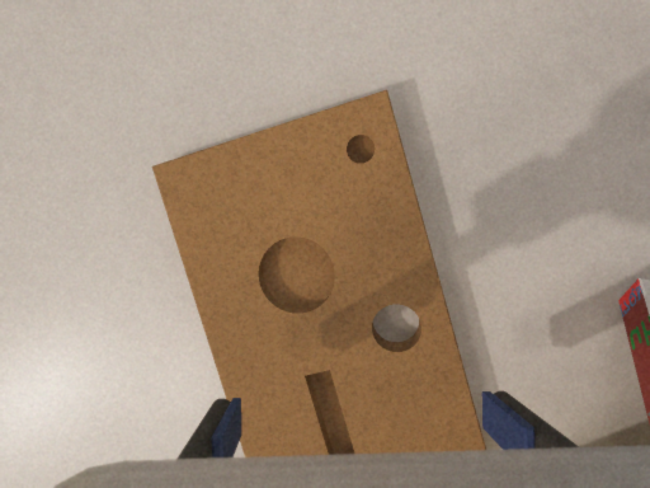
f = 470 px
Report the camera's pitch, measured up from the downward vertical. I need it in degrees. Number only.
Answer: 10
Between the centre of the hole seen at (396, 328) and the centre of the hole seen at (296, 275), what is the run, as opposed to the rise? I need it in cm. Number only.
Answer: 4
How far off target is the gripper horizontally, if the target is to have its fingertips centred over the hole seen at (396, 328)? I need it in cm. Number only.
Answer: 2
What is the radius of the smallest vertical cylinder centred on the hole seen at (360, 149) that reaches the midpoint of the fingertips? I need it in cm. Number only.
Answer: 7
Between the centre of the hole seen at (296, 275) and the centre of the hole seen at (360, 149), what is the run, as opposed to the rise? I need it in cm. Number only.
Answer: 4
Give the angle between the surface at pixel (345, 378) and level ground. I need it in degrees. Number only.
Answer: 0
